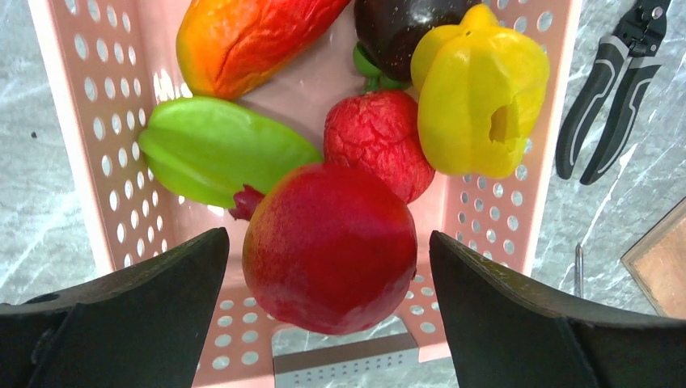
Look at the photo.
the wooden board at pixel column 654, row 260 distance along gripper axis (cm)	8
